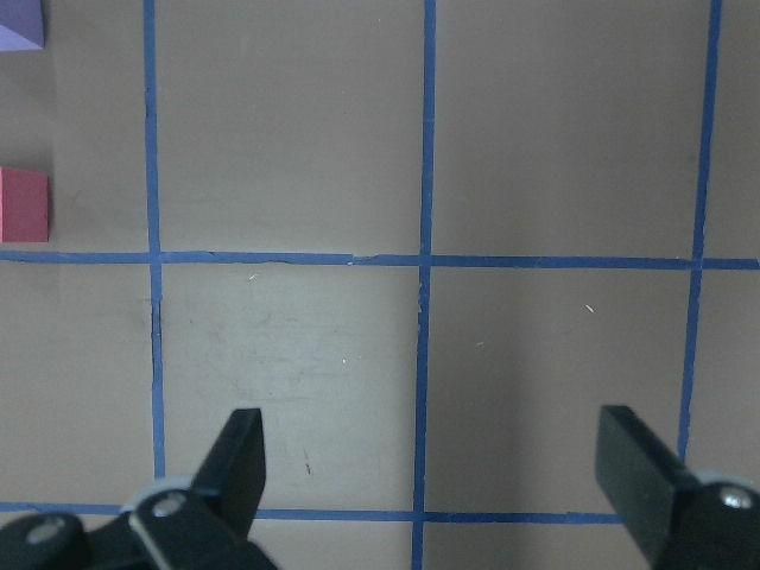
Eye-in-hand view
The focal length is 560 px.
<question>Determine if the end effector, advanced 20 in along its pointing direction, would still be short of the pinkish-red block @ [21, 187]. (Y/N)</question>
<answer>N.</answer>
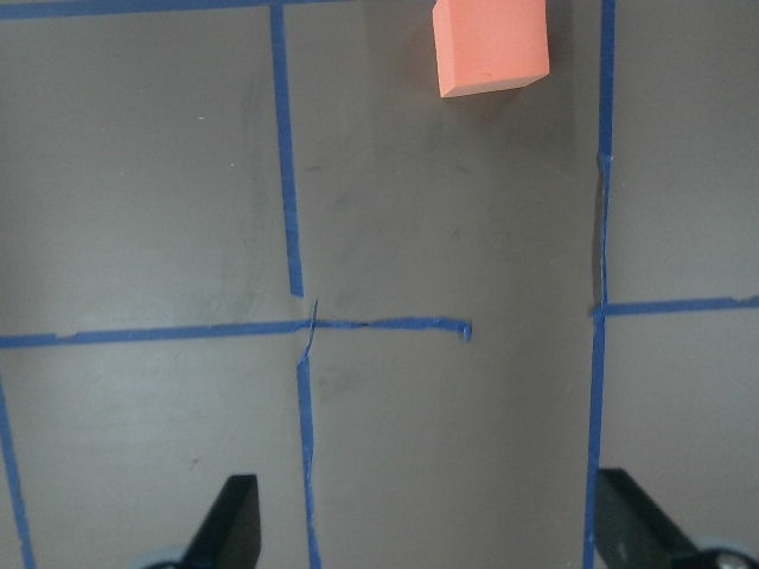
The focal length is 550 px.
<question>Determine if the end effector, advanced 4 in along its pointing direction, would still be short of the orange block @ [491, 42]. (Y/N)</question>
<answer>Y.</answer>
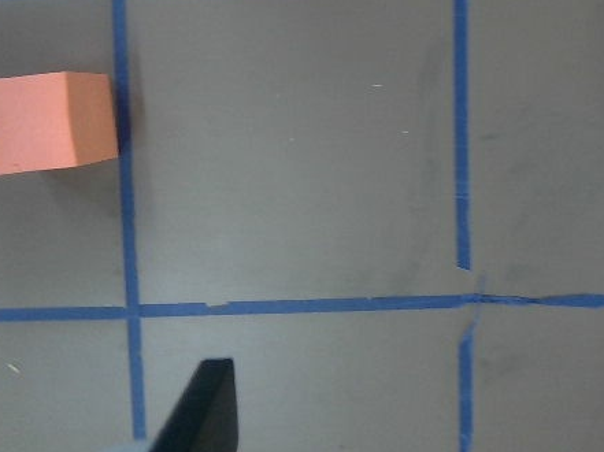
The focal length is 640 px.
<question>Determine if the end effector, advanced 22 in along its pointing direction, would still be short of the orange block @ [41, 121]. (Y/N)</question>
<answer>N.</answer>
